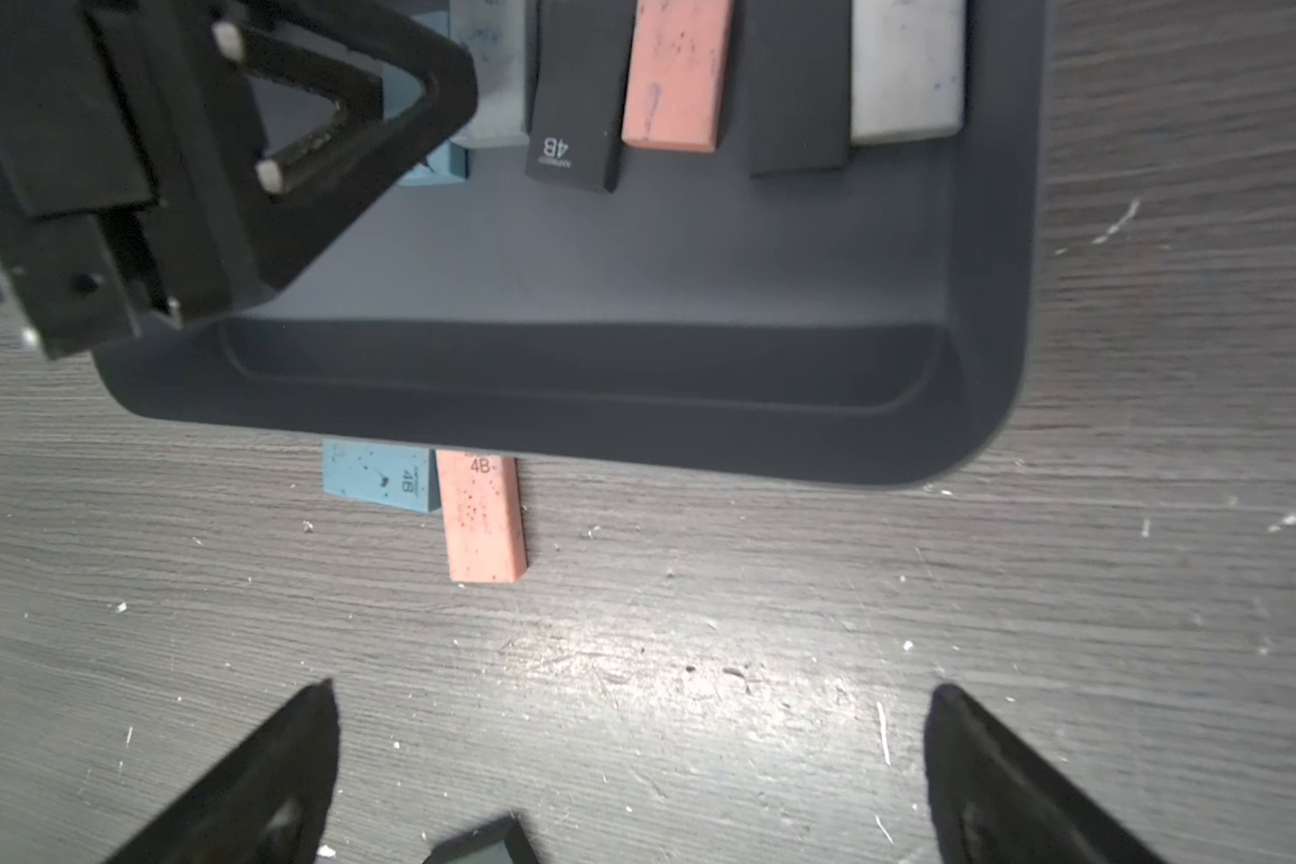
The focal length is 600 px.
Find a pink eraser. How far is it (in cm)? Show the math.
Position in the image: (680, 49)
Endpoints: (633, 44), (726, 54)
Size in pixels = sqrt((726 - 633)^2 + (54 - 44)^2) = 94 px
True size ≈ 2.5 cm
Depth = focal length * true size / size in pixels = 600 * 2.5 / 94 = 16.0 cm
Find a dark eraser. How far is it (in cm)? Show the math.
Position in the image: (799, 9)
Endpoints: (745, 62), (850, 62)
Size in pixels = 850 - 745 = 105 px
True size ≈ 2.6 cm
Depth = focal length * true size / size in pixels = 600 * 2.6 / 105 = 14.9 cm
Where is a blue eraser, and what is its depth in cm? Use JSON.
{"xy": [387, 474], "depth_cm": 20.2}
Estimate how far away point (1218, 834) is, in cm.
14.4
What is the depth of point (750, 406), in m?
0.170
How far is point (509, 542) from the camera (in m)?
0.190
